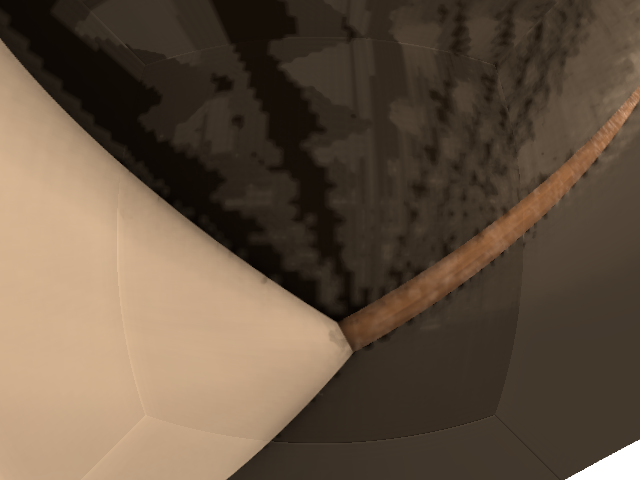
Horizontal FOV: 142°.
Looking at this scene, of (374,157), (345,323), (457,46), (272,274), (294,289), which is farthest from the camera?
(345,323)

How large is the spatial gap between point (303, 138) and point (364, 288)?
31.6cm

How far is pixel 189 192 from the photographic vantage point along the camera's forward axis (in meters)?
0.079

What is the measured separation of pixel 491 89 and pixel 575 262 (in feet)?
0.379

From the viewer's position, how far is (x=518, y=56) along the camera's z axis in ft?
0.282

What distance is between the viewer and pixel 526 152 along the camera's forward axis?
0.235m

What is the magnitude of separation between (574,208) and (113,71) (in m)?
0.230

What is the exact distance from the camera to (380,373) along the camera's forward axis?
0.087 meters

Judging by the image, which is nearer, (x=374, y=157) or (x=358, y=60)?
(x=358, y=60)

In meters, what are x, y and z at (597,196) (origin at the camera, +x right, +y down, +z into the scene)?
(0.133, -0.021, 0.071)

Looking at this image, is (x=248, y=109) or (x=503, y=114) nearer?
(x=248, y=109)

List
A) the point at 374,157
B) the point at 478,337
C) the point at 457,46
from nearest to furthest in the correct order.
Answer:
the point at 478,337, the point at 457,46, the point at 374,157

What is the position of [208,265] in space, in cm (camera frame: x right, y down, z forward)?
(-4.0, 0.9, 8.8)

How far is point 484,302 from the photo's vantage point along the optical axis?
9.1 centimetres

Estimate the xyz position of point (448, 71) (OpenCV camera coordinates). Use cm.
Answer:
(5.4, -7.0, 8.3)

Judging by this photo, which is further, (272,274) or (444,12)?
(272,274)

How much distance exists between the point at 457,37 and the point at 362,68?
0.045m

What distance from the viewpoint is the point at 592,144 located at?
62.1 centimetres

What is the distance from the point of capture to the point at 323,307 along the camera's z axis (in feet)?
1.135

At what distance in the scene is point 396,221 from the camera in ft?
0.655

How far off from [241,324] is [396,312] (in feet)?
1.768

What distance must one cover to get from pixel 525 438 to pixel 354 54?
0.088 metres

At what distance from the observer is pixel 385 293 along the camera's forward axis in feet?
1.834
